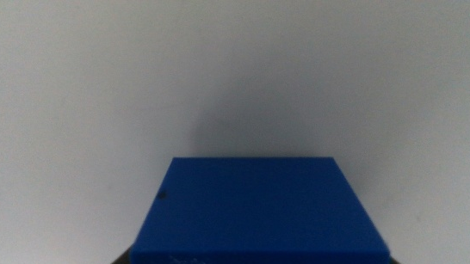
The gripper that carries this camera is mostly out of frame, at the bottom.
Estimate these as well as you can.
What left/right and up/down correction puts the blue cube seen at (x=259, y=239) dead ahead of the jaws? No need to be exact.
0 cm to the right, 3 cm up

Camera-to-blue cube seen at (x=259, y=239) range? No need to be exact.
8 cm

